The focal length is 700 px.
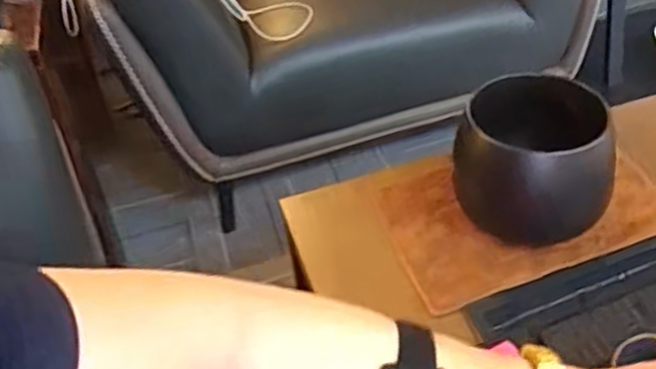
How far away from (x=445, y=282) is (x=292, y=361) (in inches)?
11.50

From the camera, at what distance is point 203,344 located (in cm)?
32.4

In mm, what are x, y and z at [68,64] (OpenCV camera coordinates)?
(-514, -251, 1549)

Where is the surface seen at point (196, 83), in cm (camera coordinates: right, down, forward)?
(-20.8, -16.9, 121.3)

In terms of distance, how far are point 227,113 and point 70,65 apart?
1.517ft

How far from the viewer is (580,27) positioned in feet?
4.42

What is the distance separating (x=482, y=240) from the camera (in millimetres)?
640

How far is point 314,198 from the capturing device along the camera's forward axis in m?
0.72

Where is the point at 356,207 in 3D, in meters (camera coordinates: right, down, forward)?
(0.030, 0.021, 0.695)

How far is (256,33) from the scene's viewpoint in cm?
126.9

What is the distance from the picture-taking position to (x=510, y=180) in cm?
57.4

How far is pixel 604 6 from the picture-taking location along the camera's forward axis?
1.41 metres

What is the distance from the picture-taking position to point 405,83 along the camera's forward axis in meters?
1.35

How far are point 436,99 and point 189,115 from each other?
46.1 cm

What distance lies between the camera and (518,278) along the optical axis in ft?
1.97
